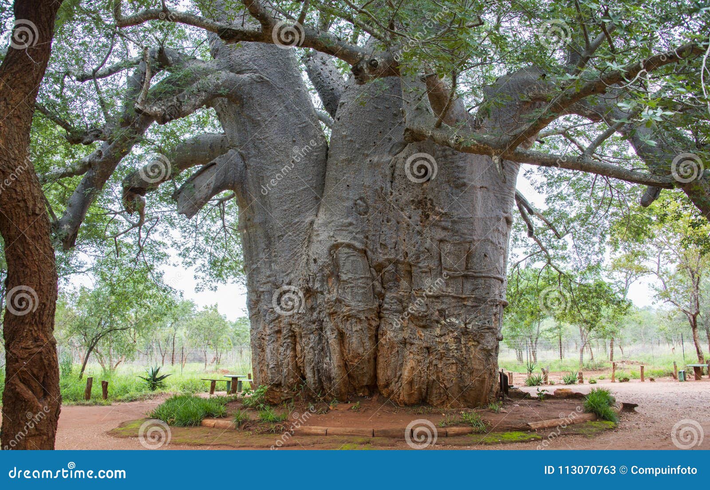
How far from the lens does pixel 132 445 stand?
5.10m

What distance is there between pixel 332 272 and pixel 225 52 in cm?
366

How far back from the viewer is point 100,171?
6031 mm

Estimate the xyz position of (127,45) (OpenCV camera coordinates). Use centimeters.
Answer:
(-286, -251, 621)

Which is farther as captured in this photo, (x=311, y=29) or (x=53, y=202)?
(x=53, y=202)

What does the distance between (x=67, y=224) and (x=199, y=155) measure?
6.41 ft

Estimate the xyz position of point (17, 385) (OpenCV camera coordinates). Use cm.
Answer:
(-208, 87, 304)

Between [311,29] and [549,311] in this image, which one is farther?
[549,311]

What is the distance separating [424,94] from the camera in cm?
568

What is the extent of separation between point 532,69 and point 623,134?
1.41 meters

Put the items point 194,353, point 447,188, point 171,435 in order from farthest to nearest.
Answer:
point 194,353, point 447,188, point 171,435

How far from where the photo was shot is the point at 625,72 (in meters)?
3.41

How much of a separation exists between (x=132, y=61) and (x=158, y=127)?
149cm

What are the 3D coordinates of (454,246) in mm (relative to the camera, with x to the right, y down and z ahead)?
(1257, 25, 6273)

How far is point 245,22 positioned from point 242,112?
1.18m

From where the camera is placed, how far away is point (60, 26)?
5074 millimetres

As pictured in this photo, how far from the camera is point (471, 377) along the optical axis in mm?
6105

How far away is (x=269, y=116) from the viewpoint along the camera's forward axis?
22.8ft

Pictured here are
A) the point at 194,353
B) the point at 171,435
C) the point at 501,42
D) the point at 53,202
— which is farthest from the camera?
the point at 194,353

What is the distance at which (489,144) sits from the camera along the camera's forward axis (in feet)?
15.3

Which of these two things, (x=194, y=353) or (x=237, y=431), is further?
(x=194, y=353)

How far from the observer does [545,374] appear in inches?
504

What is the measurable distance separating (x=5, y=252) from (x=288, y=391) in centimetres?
398
